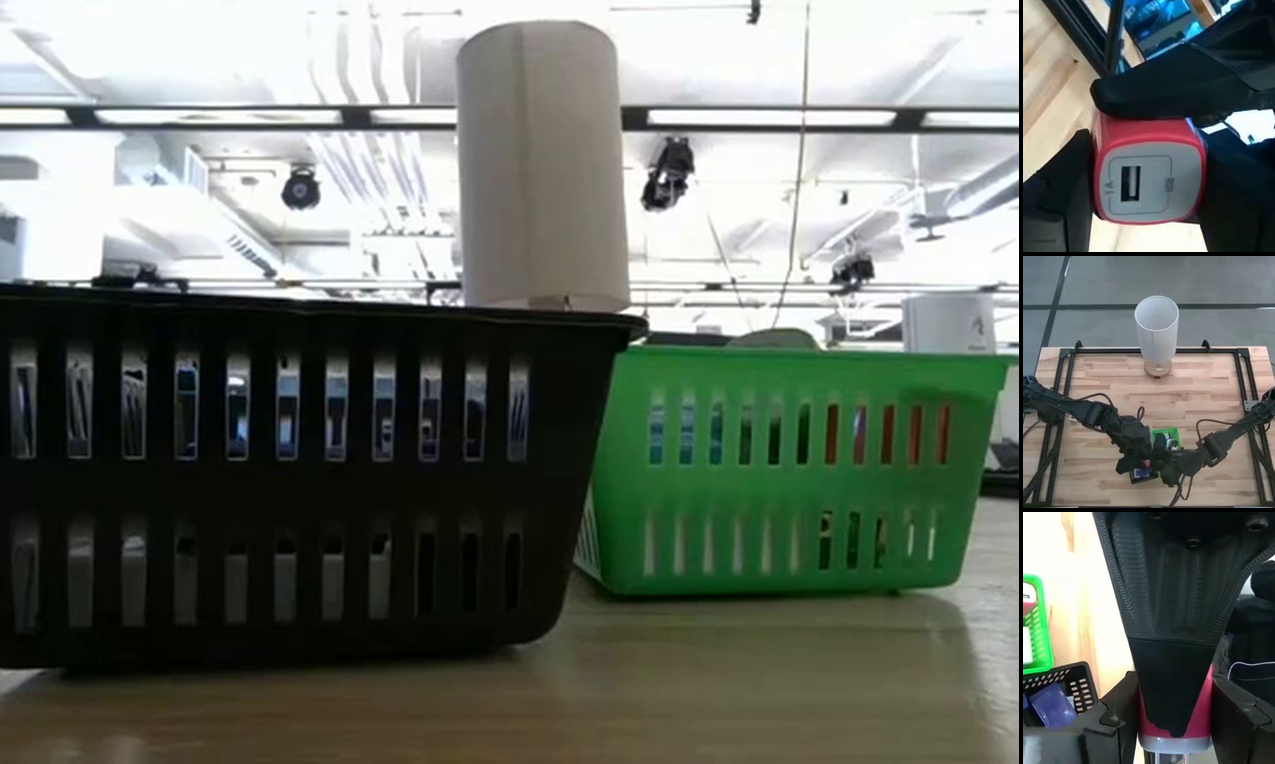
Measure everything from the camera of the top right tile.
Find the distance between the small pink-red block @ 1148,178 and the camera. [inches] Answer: Roughly 3.4 in.
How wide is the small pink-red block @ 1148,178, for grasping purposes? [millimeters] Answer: Roughly 29 mm.
